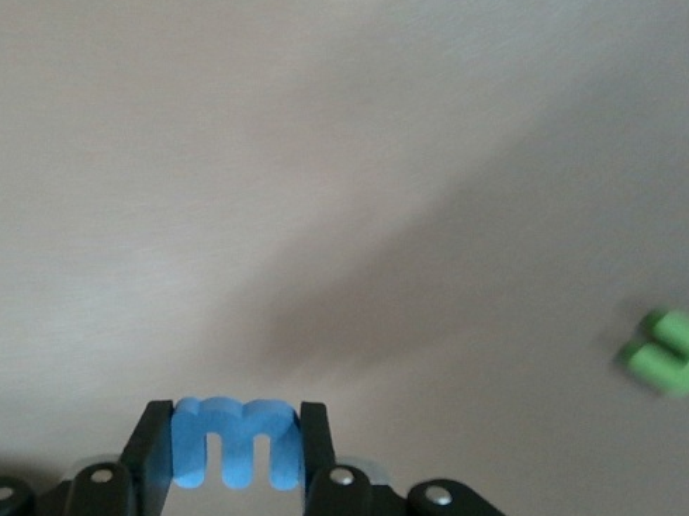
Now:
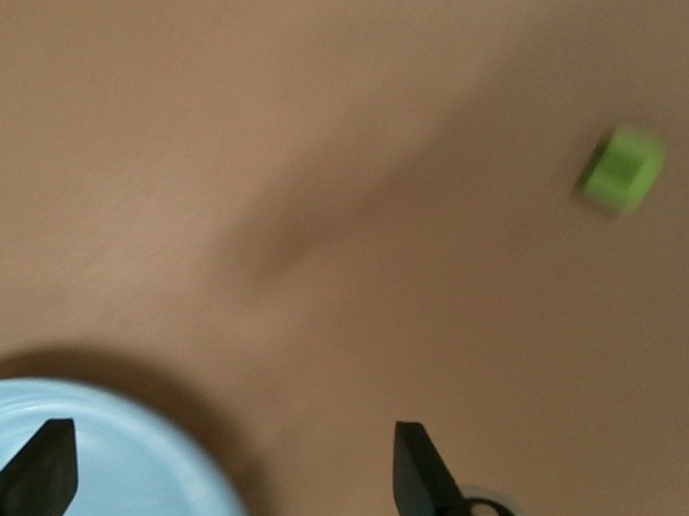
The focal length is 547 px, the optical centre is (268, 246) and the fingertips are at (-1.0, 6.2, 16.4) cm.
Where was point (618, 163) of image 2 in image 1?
[668, 345]
